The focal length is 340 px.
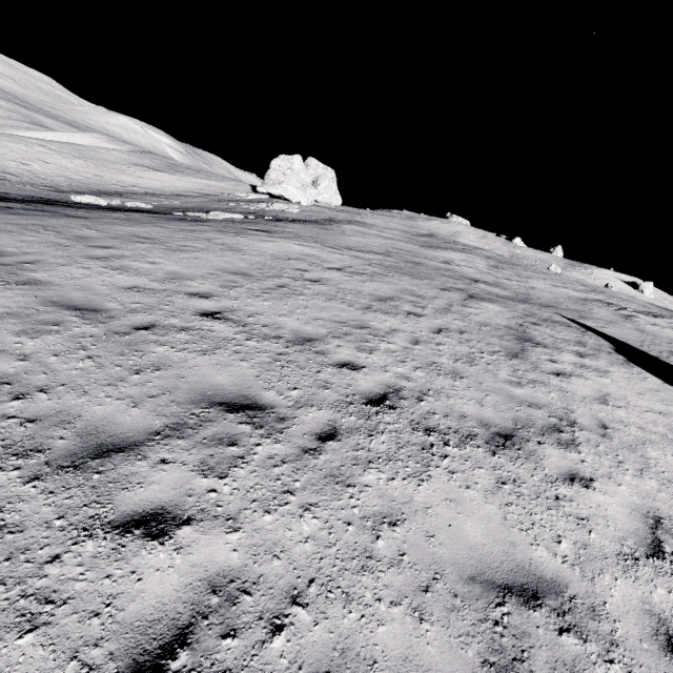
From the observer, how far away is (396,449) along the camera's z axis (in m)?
4.95

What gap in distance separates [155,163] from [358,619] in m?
64.2

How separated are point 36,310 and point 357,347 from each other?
6069 mm

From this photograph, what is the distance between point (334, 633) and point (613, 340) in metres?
15.0

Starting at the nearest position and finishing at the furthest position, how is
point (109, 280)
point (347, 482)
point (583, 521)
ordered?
1. point (347, 482)
2. point (583, 521)
3. point (109, 280)

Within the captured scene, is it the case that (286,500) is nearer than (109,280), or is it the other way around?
(286,500)

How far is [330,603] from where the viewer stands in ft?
9.89

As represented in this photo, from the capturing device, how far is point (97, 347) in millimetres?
5504

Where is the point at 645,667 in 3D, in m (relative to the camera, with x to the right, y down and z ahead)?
(2.89, 3.10, 3.15)

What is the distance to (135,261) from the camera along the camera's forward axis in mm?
9133

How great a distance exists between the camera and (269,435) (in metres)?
4.62

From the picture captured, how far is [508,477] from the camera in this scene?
16.2 feet

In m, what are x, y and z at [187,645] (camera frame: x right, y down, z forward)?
(-1.12, 2.33, 2.54)

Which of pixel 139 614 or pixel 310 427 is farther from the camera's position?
pixel 310 427

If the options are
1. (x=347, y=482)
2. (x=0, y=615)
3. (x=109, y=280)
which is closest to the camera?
(x=0, y=615)

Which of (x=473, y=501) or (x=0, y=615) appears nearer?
(x=0, y=615)

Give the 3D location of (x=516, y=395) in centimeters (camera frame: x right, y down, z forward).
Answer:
(382, 126, 713)

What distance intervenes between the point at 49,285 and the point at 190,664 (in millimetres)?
7563

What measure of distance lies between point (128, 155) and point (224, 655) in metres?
66.4

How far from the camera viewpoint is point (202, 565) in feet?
9.97

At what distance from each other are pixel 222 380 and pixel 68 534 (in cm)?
273

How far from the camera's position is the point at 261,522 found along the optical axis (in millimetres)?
3520

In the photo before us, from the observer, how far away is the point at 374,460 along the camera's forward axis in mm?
4672
